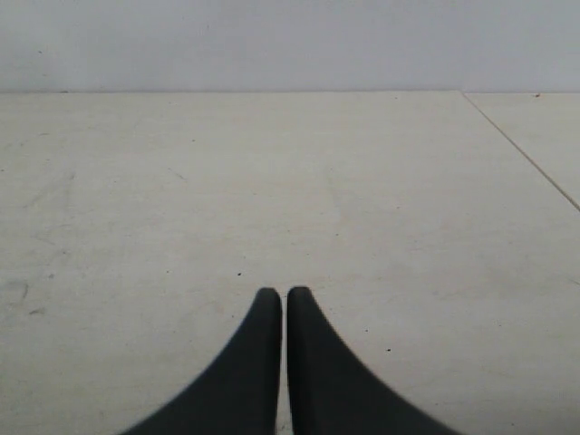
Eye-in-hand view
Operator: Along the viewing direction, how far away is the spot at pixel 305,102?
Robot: 65.4 centimeters
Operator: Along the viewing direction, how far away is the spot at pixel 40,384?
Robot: 28.2 centimeters
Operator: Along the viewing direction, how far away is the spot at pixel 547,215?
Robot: 45.1 centimeters
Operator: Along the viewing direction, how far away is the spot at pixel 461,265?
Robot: 38.5 centimeters
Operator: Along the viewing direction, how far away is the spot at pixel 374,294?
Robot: 35.5 centimeters
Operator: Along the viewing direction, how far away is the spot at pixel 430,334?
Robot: 32.5 centimeters
